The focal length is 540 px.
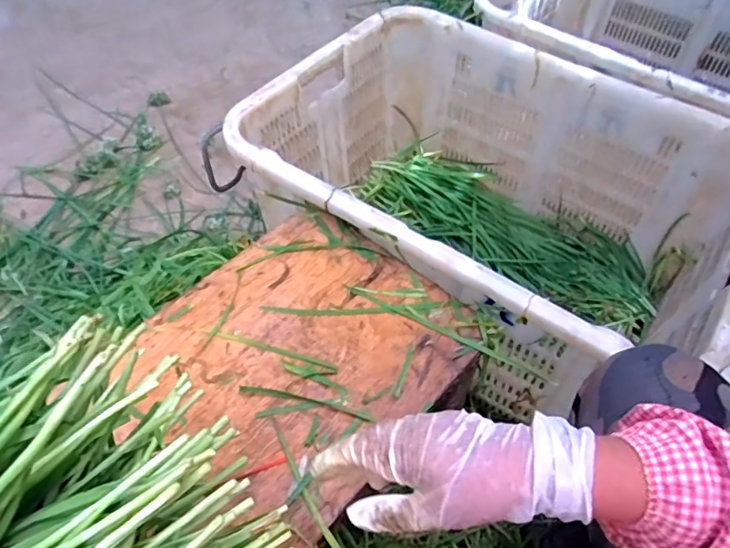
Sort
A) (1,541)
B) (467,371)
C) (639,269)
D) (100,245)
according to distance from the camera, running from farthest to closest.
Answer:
1. (100,245)
2. (639,269)
3. (467,371)
4. (1,541)

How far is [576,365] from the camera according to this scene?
0.592m

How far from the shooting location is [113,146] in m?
1.172

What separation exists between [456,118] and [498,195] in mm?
161

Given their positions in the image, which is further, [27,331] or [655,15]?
[655,15]

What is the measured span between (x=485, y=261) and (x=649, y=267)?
0.918 ft

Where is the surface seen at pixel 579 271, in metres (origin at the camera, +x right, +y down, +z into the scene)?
(0.373, -0.005, 0.917)

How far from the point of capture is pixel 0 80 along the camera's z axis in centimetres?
132.0

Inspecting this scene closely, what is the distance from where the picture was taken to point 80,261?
978mm

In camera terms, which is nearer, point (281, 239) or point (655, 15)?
point (281, 239)

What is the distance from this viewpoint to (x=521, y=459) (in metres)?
0.307

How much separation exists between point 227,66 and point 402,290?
3.204ft

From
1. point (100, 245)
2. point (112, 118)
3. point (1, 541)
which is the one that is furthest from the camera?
point (112, 118)

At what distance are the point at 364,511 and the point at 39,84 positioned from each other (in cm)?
136.7

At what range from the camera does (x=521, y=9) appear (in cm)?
103.4

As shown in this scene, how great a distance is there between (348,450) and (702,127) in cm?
72.1

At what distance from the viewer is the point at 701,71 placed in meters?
1.072

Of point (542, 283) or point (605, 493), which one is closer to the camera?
point (605, 493)

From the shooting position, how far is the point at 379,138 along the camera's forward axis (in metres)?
1.045

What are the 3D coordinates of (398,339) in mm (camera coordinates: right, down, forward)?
(37, 71, 574)

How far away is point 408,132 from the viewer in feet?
3.391

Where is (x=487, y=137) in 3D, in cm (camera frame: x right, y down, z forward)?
(22.2, -24.7, 96.7)

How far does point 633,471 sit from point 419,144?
826 mm
